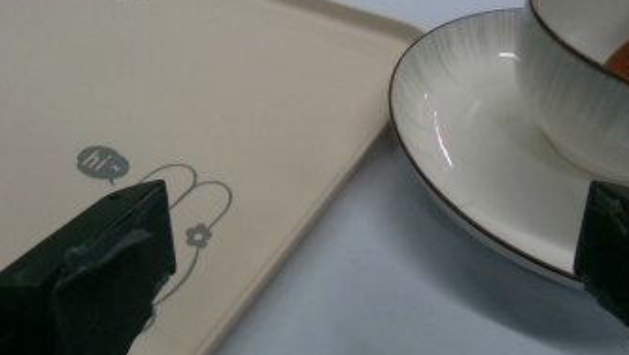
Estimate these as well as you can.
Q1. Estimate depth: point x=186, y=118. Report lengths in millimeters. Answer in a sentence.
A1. Point x=186, y=118 is at a depth of 233mm.

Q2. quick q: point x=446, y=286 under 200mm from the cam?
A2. yes

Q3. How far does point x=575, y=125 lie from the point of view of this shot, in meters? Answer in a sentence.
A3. The estimated depth of point x=575, y=125 from the camera is 0.15m.

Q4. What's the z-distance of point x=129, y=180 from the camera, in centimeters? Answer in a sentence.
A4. The z-distance from the camera to point x=129, y=180 is 21cm.

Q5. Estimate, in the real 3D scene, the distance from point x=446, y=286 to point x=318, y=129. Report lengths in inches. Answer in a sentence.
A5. Point x=318, y=129 lies at a distance from point x=446, y=286 of about 4in.

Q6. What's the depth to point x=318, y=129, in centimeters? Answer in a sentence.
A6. Point x=318, y=129 lies at roughly 22cm from the camera.

